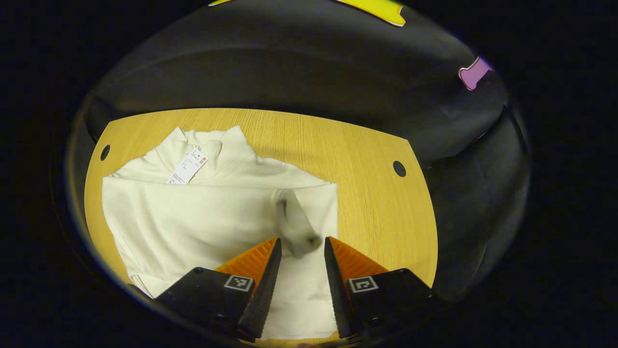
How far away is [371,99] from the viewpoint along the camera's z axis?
304mm

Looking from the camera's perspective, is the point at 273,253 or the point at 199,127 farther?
the point at 199,127

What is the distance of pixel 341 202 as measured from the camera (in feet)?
0.872

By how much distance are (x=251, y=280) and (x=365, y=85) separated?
0.388 metres

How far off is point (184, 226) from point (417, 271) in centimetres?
53.8

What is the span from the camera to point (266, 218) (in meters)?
0.207

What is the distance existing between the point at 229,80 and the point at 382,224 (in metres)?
0.432

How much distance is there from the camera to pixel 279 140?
0.290m

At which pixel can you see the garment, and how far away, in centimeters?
(212,212), 18.7 centimeters

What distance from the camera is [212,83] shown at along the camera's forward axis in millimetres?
192

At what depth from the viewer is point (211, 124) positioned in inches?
10.11

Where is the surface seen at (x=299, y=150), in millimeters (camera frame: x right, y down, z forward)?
(-17, -59, 291)

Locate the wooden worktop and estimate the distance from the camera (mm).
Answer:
[376,202], 291 mm

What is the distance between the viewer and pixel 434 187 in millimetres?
497

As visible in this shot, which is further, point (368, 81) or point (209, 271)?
point (368, 81)

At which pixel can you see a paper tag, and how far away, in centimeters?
(188, 166), 20.7 centimeters

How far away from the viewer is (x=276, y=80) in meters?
0.225

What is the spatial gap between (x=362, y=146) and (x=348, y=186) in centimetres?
13.4

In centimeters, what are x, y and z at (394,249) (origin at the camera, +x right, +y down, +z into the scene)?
(18.8, 17.9, 26.7)

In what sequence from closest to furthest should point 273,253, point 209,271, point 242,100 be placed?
point 209,271
point 273,253
point 242,100
